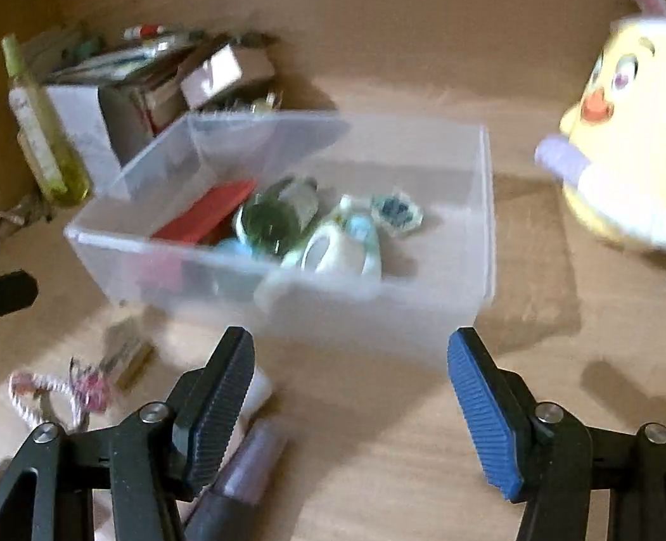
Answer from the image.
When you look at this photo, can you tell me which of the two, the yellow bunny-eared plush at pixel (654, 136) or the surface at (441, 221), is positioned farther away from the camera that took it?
The surface at (441, 221), I'd say.
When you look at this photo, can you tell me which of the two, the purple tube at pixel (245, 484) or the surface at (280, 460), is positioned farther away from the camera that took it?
The surface at (280, 460), I'd say.
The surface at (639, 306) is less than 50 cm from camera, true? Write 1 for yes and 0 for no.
1
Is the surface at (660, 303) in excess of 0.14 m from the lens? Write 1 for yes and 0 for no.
1
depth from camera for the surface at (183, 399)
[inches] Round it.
I'd say 3 in.
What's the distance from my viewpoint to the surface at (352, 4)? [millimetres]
Roughly 303 mm from the viewpoint.
